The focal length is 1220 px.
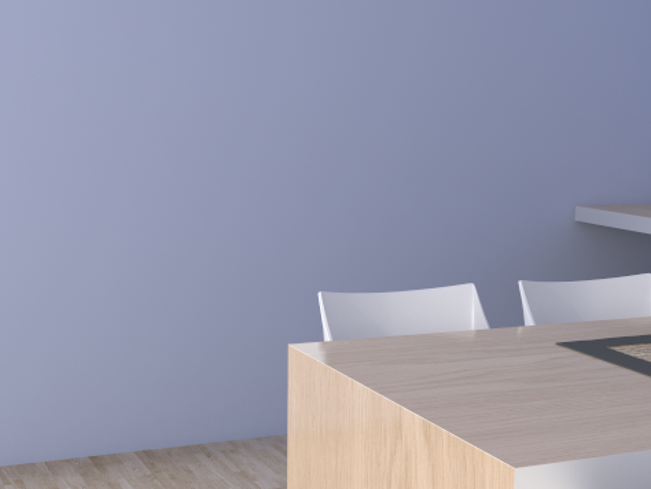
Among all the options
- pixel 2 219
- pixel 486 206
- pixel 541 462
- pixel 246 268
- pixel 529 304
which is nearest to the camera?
pixel 541 462

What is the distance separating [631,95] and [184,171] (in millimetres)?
1933

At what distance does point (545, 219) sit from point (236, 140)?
1355 mm

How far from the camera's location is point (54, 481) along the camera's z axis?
4.10m

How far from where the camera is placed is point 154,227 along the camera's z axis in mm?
4361

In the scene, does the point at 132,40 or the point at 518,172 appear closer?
the point at 132,40

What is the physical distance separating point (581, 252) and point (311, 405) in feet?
8.74

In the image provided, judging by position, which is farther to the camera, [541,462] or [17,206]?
[17,206]

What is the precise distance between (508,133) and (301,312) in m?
1.11

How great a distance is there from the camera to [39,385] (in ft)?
14.0

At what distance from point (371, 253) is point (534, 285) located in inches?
57.4

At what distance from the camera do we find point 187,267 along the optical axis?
442 centimetres

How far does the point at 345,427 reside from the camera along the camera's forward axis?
245 cm

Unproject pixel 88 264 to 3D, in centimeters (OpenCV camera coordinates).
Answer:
(-81, 7, 429)

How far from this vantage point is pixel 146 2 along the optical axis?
168 inches

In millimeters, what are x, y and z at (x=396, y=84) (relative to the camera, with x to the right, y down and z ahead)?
(270, -609, 4636)

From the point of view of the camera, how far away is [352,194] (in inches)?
182

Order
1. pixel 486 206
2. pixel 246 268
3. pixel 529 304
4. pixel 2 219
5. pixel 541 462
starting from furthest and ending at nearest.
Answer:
1. pixel 486 206
2. pixel 246 268
3. pixel 2 219
4. pixel 529 304
5. pixel 541 462

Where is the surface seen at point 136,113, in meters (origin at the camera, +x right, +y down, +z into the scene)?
(-0.65, -0.45, 4.29)

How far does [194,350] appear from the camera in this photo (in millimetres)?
4467

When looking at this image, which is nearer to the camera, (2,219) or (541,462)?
(541,462)

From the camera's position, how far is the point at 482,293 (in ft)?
16.0

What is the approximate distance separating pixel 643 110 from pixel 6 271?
8.67 ft
